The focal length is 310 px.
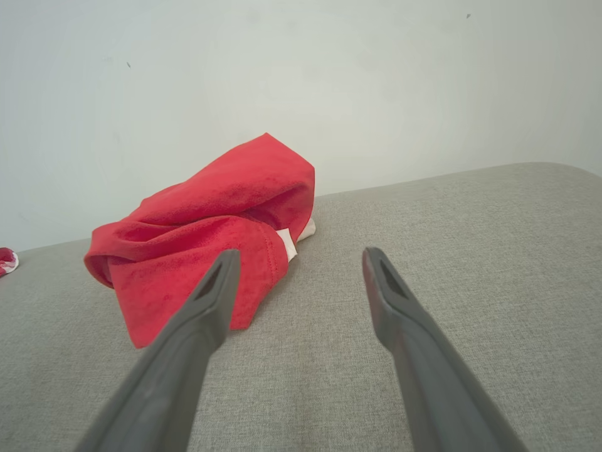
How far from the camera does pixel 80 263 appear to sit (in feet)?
1.357

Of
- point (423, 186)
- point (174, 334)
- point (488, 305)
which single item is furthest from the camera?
point (423, 186)

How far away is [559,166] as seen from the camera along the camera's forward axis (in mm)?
425

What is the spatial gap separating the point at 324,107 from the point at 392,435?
0.525 m

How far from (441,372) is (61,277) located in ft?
1.533

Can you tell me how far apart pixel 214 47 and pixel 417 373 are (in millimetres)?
606

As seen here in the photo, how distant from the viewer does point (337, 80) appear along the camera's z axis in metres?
0.543

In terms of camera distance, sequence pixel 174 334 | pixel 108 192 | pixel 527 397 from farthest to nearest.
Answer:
1. pixel 108 192
2. pixel 527 397
3. pixel 174 334

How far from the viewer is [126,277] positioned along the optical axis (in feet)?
0.723

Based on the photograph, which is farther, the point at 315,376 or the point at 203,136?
the point at 203,136

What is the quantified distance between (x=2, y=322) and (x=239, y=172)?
1.025ft

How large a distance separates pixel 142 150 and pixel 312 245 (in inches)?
18.78

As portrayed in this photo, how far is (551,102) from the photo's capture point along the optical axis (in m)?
0.522

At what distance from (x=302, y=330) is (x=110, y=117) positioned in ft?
1.965

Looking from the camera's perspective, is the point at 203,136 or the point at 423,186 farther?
the point at 203,136

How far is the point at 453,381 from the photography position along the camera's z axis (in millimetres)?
59

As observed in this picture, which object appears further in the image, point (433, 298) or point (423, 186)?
point (423, 186)

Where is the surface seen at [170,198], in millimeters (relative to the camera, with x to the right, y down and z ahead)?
(-104, -22, 250)

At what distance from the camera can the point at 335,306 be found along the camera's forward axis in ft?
0.778

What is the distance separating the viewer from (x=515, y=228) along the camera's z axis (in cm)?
27.9

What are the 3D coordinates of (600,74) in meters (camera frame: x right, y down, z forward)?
(0.511, -0.260, 0.495)

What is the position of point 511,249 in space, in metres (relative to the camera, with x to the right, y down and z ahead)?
(0.183, 0.020, 0.254)

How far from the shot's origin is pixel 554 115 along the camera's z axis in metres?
0.529
